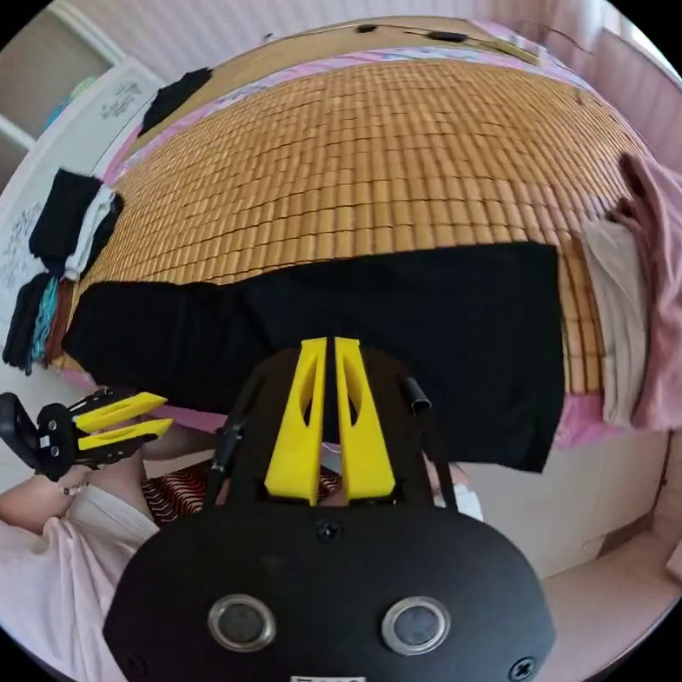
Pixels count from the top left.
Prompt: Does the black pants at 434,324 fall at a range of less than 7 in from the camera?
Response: no

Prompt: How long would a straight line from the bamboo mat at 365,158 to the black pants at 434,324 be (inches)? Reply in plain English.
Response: Estimated: 11.0 in.

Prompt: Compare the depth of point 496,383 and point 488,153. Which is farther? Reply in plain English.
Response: Point 488,153 sits farther back.

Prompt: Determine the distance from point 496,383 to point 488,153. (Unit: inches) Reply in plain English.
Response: Somewhere around 13.3 in.

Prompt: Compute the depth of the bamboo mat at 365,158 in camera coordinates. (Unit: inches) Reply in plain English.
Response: That's 12.3 in.

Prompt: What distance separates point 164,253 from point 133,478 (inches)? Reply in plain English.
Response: About 18.2 in, straight-line.

